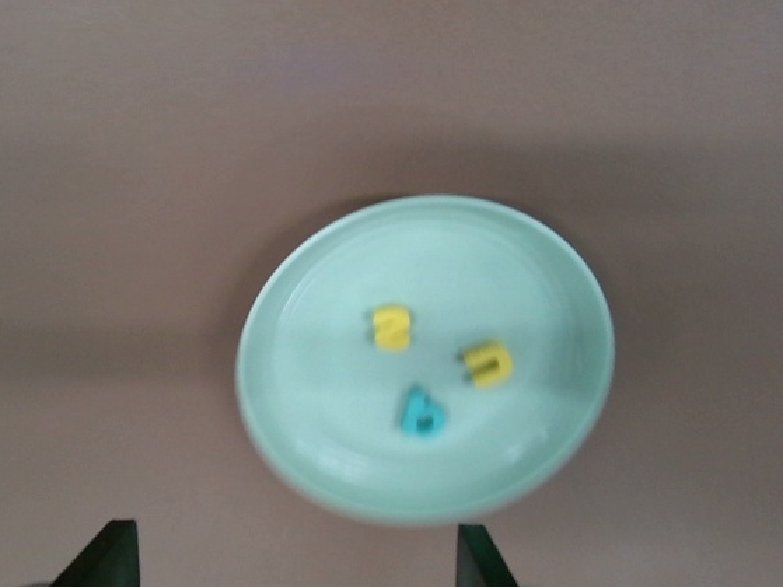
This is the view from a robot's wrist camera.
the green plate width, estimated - 20 centimeters
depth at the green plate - 30 centimeters
